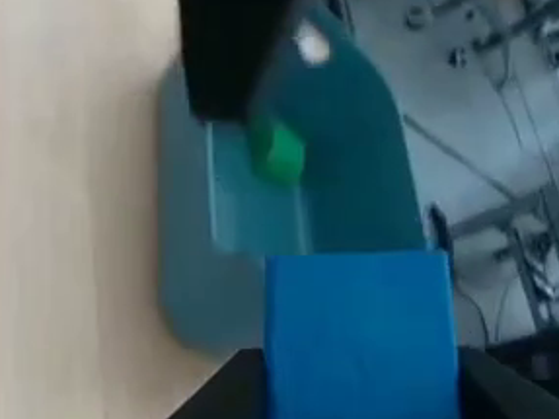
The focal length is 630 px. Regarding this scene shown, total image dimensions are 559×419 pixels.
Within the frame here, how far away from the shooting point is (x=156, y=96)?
14.30 inches

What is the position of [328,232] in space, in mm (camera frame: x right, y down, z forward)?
(31, 16, 406)

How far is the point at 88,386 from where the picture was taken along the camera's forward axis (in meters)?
0.250

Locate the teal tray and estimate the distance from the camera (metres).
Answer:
(283, 227), 0.402 metres

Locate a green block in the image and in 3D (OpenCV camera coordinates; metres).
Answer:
[277,152], at (-0.001, -0.034, 0.399)

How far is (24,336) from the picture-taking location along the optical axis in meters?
0.239

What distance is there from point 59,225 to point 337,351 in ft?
0.682

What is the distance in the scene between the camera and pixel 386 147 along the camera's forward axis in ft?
1.327

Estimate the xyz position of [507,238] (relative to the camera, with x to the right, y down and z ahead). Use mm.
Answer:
(1045, 137, 2888)

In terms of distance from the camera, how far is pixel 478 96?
4256 millimetres

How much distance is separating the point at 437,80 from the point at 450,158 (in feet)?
1.828

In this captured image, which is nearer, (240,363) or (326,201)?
(240,363)

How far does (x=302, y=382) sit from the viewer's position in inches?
3.70

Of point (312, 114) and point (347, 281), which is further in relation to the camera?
point (312, 114)

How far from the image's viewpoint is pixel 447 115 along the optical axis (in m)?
3.604

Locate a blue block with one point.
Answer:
(361, 380)

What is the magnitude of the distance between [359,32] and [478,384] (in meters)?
3.087

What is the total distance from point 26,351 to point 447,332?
0.191 meters

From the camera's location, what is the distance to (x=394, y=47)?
3.349 m

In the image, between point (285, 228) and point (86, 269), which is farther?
point (285, 228)
